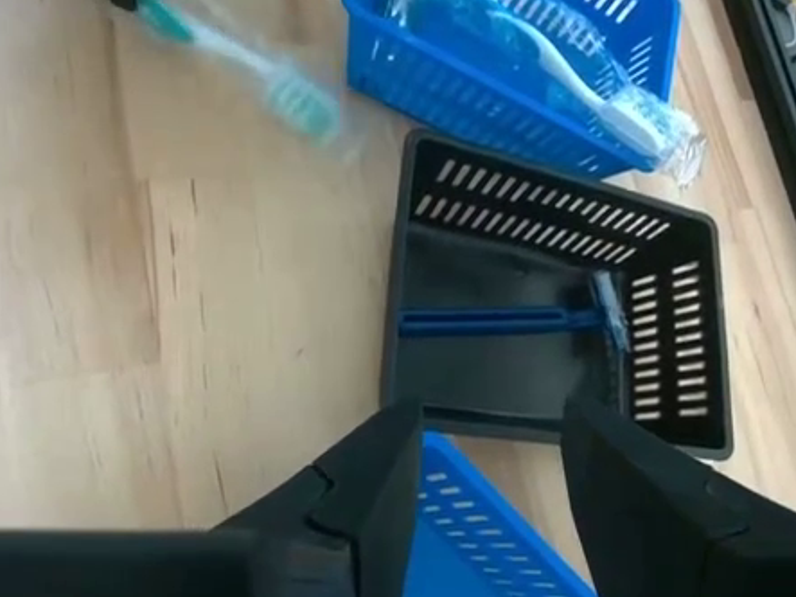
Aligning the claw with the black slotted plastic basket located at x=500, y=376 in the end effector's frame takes 0.013 m right and 0.064 m down.
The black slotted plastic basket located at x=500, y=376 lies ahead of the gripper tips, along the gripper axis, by 0.145 m.
